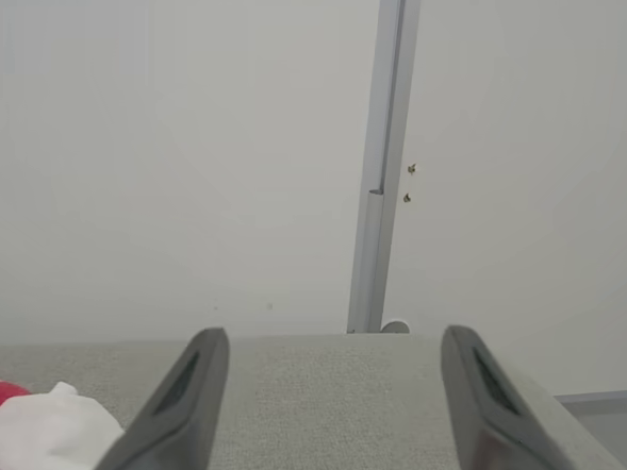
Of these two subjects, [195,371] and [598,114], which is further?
[598,114]

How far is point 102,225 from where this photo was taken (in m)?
0.564

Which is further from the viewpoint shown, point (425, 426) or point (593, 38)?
point (593, 38)

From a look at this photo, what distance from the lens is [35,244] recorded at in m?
0.553

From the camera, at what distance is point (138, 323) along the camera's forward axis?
2.004 feet

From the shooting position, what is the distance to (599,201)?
2.434ft

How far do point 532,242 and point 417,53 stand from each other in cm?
32.1

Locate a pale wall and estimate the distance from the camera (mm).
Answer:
(15,84), 498 mm

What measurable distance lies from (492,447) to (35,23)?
542 millimetres

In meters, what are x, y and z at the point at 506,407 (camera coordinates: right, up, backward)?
(0.030, -0.027, -0.082)

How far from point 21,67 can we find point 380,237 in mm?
431

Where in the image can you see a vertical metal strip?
(388, 84)

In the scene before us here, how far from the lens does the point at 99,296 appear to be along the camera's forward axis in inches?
23.18

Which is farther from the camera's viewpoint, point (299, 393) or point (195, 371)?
point (299, 393)

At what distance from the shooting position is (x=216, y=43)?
1.731ft

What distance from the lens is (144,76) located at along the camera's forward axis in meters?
0.523

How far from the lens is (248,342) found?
18.24 inches

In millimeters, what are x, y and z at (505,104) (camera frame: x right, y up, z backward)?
(237, 161, -655)

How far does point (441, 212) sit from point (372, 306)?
0.157 meters
